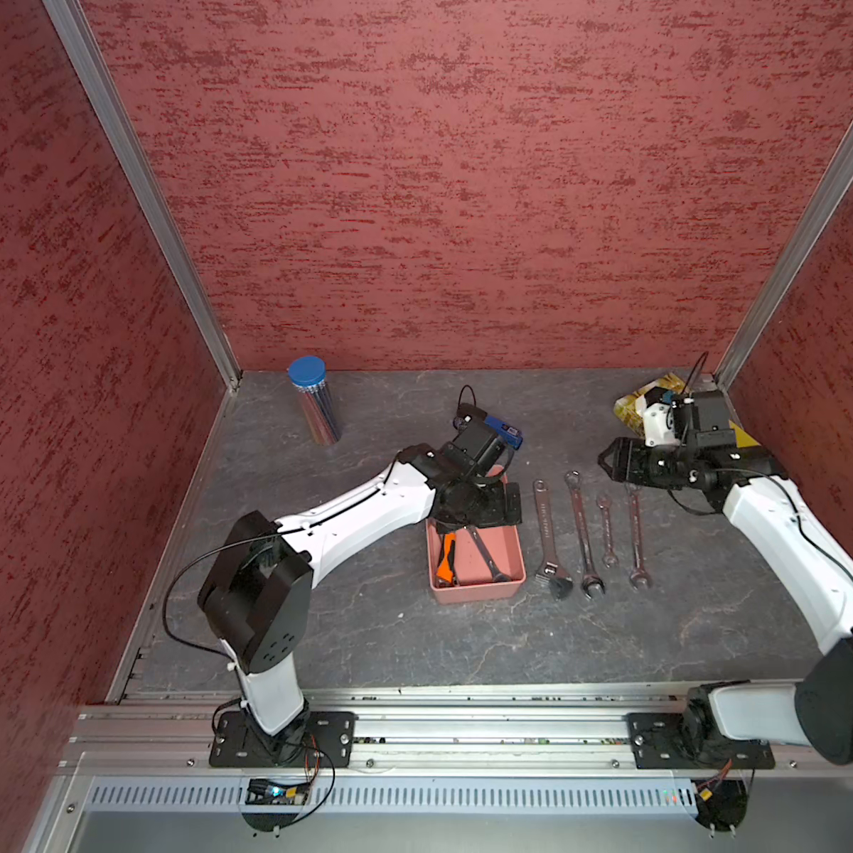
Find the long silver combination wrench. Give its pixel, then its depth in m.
(561, 583), 0.913 m
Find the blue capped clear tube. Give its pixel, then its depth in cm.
(307, 374), 95.4 cm
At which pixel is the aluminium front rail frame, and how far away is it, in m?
(510, 773), 0.735 m
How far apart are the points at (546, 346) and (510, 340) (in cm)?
8.9
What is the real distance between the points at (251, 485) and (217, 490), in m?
0.073
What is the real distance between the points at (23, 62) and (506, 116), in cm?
66.0
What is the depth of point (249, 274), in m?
1.059
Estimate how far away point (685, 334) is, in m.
1.178
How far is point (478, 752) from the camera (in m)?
0.748
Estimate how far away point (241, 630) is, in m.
0.471
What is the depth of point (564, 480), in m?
1.054
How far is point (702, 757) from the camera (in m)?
0.705
